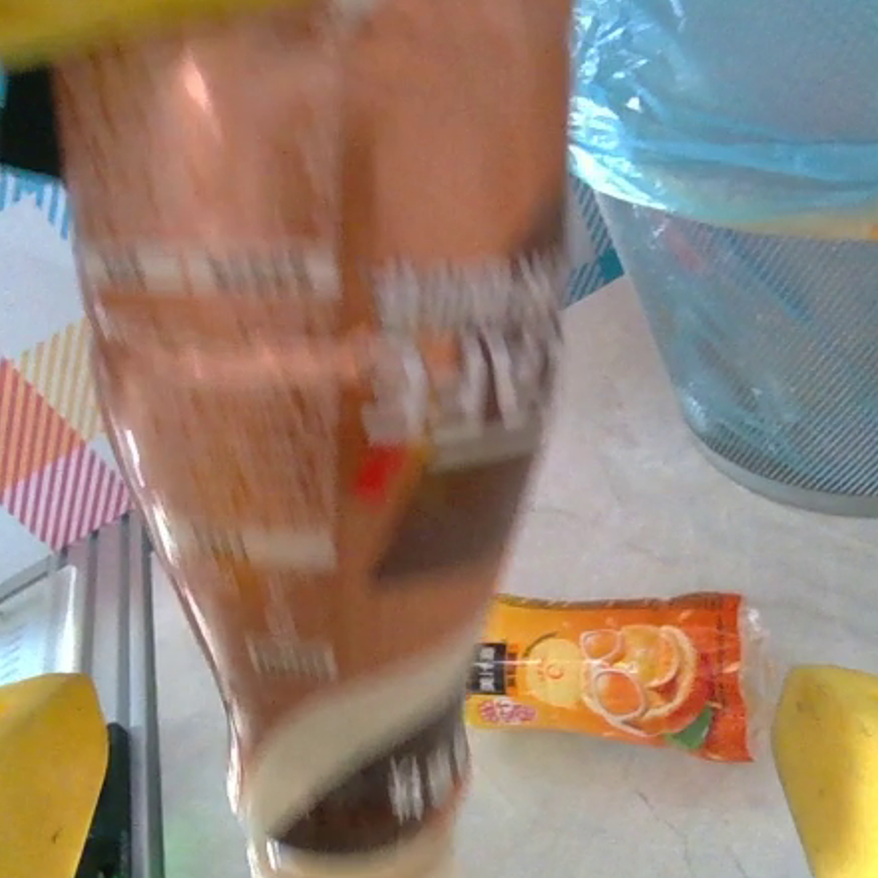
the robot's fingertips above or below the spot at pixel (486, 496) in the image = below
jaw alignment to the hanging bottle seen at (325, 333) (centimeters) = 1.1 left; 4.7 up
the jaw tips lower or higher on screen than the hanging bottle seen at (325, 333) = lower
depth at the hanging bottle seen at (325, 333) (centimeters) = 7.3
